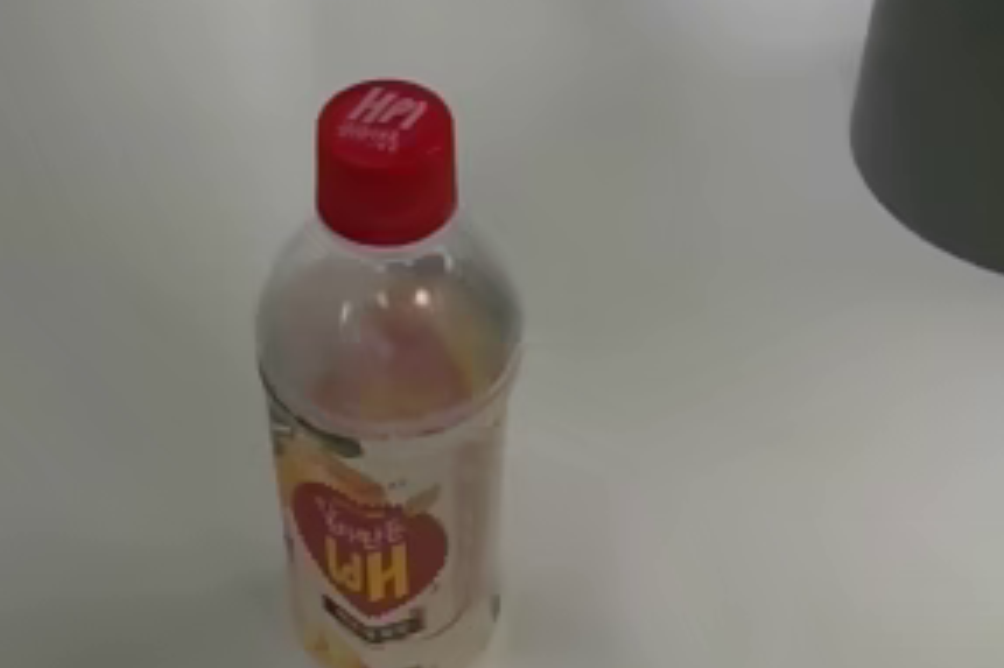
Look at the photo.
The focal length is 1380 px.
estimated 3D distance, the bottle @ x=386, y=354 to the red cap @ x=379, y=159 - 49 millimetres.
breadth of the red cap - 28 millimetres.
